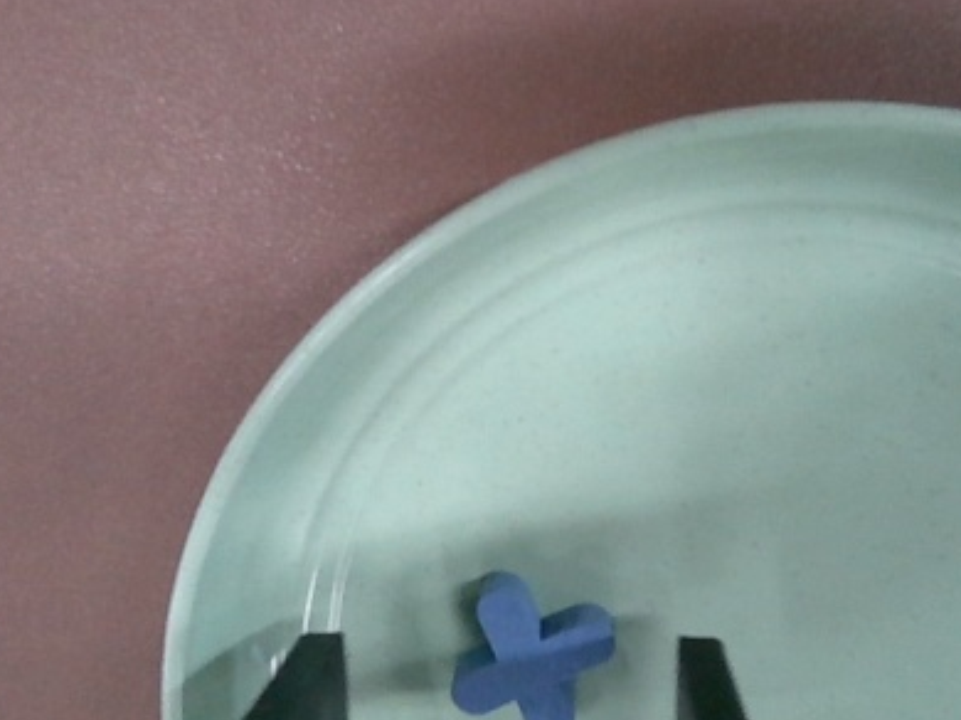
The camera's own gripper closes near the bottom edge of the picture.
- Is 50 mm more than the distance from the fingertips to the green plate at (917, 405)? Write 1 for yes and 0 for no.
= 0
